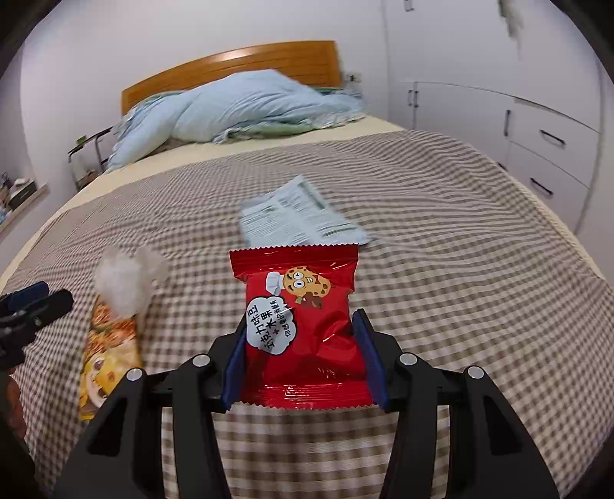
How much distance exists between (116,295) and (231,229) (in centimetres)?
17.3

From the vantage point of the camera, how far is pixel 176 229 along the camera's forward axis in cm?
31.9

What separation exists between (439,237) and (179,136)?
1287mm

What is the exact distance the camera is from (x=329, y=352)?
0.301 feet

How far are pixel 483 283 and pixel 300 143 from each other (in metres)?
0.657

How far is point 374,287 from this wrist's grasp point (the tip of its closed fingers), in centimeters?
10.3

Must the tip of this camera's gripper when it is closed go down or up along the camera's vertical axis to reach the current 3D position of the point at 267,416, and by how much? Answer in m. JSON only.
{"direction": "down", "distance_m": 0.073}

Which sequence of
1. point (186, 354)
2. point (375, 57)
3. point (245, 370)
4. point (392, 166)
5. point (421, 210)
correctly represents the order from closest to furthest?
point (245, 370)
point (186, 354)
point (421, 210)
point (392, 166)
point (375, 57)

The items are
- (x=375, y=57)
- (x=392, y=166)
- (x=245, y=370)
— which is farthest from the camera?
(x=375, y=57)

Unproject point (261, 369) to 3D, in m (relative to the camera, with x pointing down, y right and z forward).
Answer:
(0.048, -0.018, 0.089)

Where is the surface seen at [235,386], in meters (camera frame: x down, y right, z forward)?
(0.049, -0.026, 0.075)

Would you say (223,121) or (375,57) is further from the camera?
(375,57)

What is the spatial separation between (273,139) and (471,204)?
2.287 ft

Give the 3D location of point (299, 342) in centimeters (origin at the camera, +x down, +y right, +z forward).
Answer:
(3.6, -0.2, 9.2)

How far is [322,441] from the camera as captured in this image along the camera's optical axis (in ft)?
0.375

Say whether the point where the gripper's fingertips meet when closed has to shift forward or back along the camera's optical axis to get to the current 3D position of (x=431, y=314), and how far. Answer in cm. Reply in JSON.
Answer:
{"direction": "forward", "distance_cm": 4.9}

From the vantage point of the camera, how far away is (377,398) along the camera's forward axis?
0.227 feet

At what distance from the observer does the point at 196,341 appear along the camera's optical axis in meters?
0.183

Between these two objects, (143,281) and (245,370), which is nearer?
(245,370)

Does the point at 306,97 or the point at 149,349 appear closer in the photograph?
the point at 149,349

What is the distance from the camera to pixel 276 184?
1.369 ft

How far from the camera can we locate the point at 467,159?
1.259ft

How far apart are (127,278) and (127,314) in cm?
3.4

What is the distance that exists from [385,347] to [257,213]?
25.6cm

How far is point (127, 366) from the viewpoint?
14.6cm

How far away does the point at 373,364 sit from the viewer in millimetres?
80

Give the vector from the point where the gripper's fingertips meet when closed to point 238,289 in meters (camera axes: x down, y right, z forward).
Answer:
(-0.002, -0.067, 0.098)
